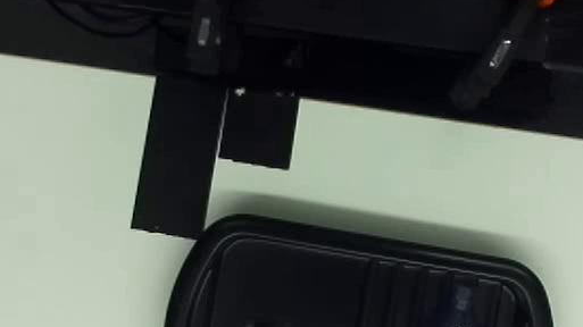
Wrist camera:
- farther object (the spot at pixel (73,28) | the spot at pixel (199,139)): spot at pixel (73,28)
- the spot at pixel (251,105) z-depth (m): 0.590
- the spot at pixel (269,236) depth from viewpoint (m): 0.563
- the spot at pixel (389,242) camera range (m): 0.557
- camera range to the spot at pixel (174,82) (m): 0.596
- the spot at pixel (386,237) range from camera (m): 0.559
